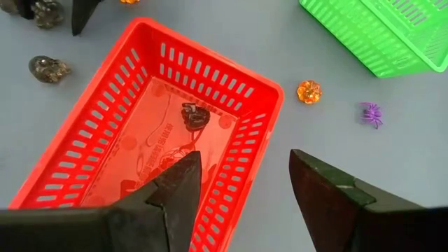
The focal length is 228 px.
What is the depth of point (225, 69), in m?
0.158
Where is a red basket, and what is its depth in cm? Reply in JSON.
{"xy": [140, 133], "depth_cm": 18.5}
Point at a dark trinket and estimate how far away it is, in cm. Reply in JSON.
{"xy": [195, 115], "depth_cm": 18.9}
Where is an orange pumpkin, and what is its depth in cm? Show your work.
Pixel: (308, 91)
Edges: (297, 87), (320, 96)
Span in the image = √((320 - 297)² + (96 - 87)²) = 25 px
True span ≈ 2.4 cm
Distance = focal length × true span / span in the image = 228 × 2.4 / 25 = 21.9 cm
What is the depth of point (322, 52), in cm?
24.5
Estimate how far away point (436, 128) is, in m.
0.257
